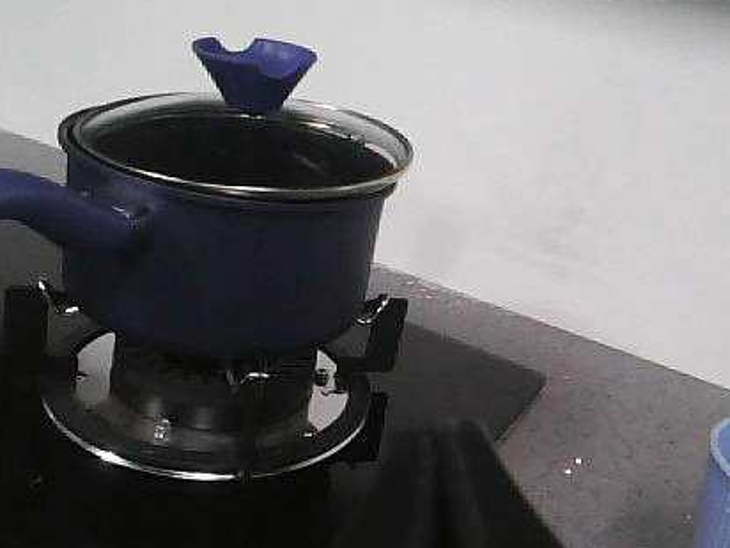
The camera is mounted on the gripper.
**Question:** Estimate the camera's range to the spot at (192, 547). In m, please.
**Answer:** About 0.390 meters

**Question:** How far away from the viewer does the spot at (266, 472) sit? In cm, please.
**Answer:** About 43.3 centimeters

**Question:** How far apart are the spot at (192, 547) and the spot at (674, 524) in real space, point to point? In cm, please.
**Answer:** About 25.1 centimeters

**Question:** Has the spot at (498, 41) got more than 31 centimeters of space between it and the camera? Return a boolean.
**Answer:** True

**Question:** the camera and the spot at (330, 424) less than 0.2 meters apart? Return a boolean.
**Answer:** False

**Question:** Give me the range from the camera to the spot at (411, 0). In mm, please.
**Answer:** About 654 millimeters

